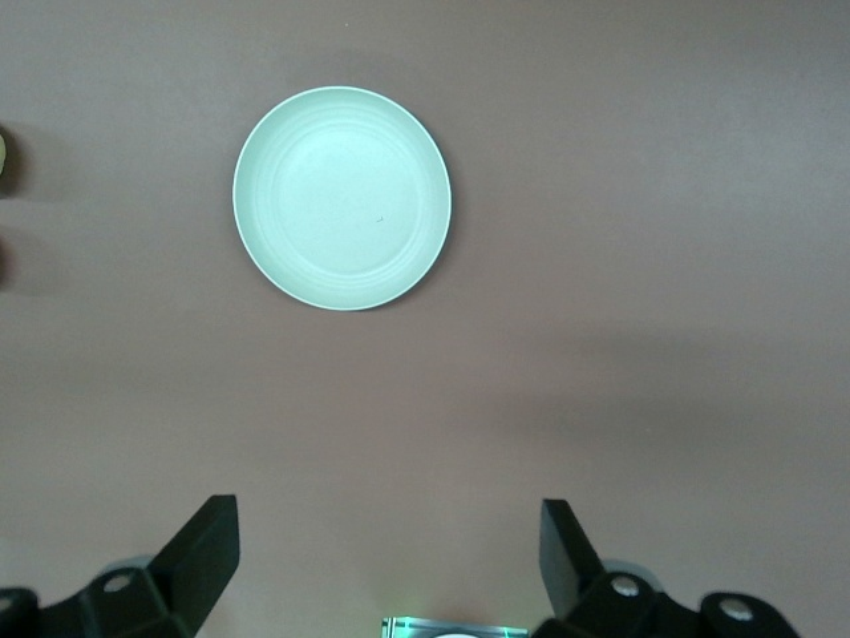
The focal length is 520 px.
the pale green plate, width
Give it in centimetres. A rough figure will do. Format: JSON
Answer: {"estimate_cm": 23}
